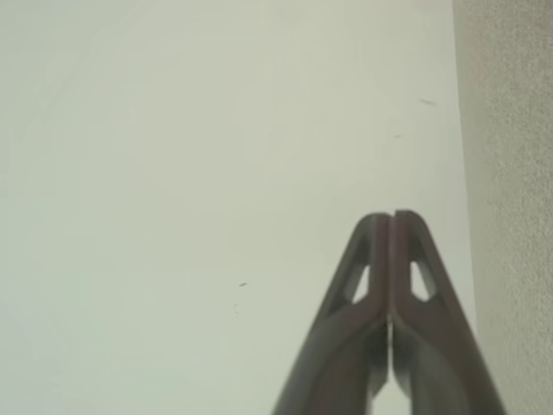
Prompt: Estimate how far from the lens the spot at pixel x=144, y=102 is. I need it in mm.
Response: 541

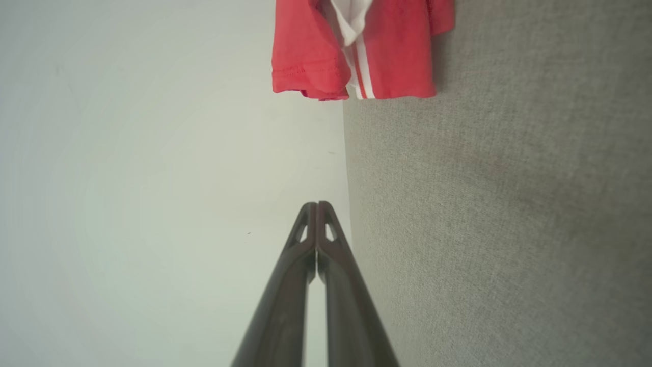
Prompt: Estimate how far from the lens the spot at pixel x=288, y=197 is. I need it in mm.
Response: 567

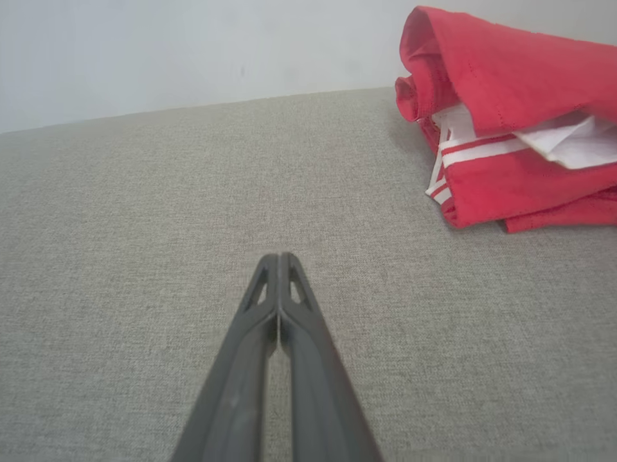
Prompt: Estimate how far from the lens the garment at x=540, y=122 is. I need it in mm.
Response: 150

